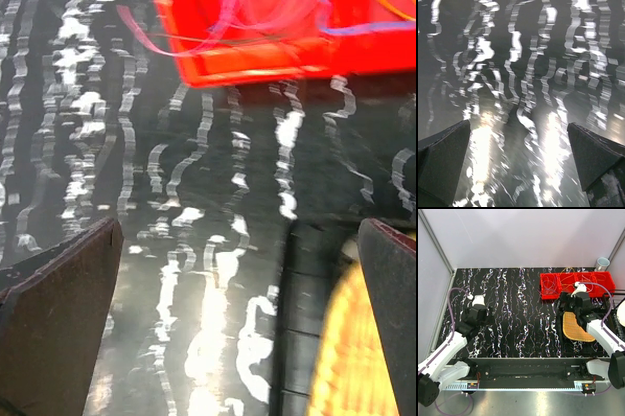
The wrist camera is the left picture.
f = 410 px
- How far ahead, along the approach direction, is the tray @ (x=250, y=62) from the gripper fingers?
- About 0.163 m
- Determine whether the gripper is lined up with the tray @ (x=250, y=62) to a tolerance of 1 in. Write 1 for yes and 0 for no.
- 0
